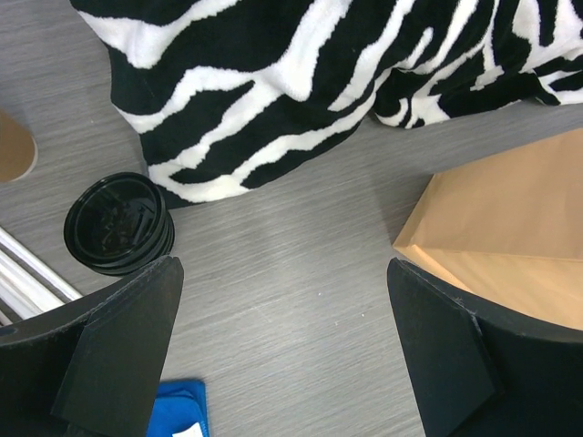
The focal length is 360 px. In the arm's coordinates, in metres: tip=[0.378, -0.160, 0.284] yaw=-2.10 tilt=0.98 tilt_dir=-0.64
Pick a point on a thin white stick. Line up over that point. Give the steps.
Thin white stick: pixel (6, 240)
Going straight down, the gripper lands at: (248, 257)
Offset right in the picture ≈ -0.250 m
Offset up in the picture ≈ 0.018 m
Picture right, in the arm's axes = (cos(yaw), sin(yaw)) = (cos(-2.10), sin(-2.10)) = (-0.505, -0.863)
Picture up, in the arm's axes = (-sin(yaw), cos(yaw)) = (0.863, -0.505)
Move = offset right × picture right + offset up × picture up = -0.250 × (-0.505, -0.863) + 0.018 × (0.863, -0.505) = (0.142, 0.207) m
Goal = tip + move = (0.378, -0.160) + (0.142, 0.207) = (0.520, 0.047) m
Distance to move = √(0.142² + 0.207²) = 0.251 m
Lined up before moving (within 0.02 m)? 0.251 ≥ 0.02, so no
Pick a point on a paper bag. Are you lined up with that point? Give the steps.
Paper bag: pixel (495, 225)
Going straight down, the gripper lands at: (248, 257)
Offset right in the picture ≈ 0.184 m
Offset up in the picture ≈ 0.026 m
Picture right, in the arm's axes = (cos(yaw), sin(yaw)) = (cos(-2.10), sin(-2.10)) = (-0.505, -0.863)
Picture up, in the arm's axes = (-sin(yaw), cos(yaw)) = (0.863, -0.505)
Move = offset right × picture right + offset up × picture up = 0.184 × (-0.505, -0.863) + 0.026 × (0.863, -0.505) = (-0.070, -0.172) m
Goal = tip + move = (0.378, -0.160) + (-0.070, -0.172) = (0.308, -0.332) m
Distance to move = √((-0.070)² + (-0.172)²) = 0.186 m
Lined up (within 0.02 m)? 0.186 ≥ 0.02, so no
